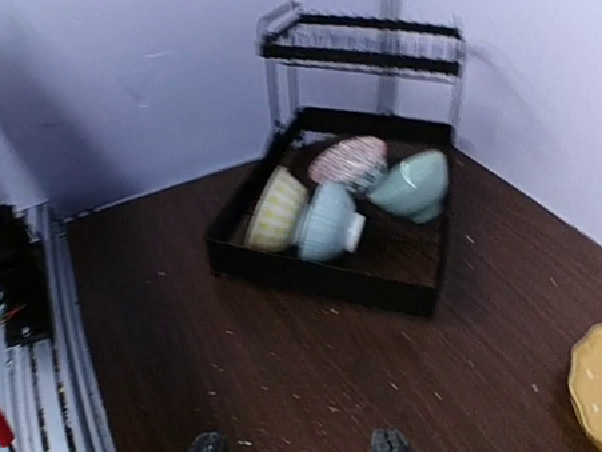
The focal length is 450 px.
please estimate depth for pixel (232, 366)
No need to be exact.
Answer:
0.47 m.
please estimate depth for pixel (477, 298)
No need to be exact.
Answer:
0.54 m.
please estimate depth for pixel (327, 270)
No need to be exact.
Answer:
0.49 m.
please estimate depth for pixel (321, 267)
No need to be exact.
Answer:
0.50 m.
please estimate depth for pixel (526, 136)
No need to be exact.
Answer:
0.68 m.
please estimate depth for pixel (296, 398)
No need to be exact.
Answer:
0.44 m.
